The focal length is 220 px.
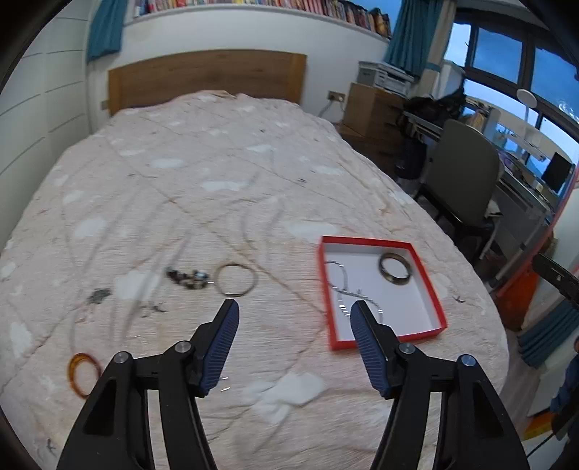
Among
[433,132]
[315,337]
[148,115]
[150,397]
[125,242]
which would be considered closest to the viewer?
[150,397]

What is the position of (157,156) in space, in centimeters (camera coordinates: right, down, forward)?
(-49.7, -32.5, 65.2)

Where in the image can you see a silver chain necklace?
(355, 295)

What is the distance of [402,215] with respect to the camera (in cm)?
53.1

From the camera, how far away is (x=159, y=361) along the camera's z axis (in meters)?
0.061

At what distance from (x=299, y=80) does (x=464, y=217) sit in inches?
59.64

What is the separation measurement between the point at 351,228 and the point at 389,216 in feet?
0.480

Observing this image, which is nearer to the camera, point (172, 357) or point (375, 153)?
point (172, 357)

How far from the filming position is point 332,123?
175.7 cm

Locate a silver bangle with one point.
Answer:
(237,265)

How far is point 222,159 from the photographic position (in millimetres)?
676

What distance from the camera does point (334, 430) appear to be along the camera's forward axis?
205 mm

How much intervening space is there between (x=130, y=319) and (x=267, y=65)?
5.812ft

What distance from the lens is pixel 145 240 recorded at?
0.375m

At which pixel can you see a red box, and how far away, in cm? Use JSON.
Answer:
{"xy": [423, 333], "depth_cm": 28.8}

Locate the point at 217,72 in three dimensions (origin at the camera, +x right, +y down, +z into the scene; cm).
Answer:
(-56.0, -127.4, 119.0)

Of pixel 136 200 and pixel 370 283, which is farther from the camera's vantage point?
pixel 136 200

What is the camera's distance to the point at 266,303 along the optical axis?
33.3 centimetres

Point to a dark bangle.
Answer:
(396, 281)

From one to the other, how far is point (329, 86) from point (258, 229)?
1.763 meters

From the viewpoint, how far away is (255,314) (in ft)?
1.035

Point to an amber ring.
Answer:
[71,372]
